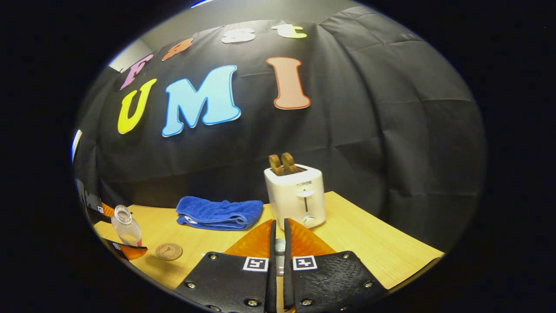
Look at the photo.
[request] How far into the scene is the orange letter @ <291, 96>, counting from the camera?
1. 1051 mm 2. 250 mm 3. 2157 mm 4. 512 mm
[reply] 4.
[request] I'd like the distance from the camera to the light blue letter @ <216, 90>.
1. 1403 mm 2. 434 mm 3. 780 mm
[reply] 2.
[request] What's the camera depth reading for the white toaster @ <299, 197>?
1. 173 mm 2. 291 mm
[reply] 2.
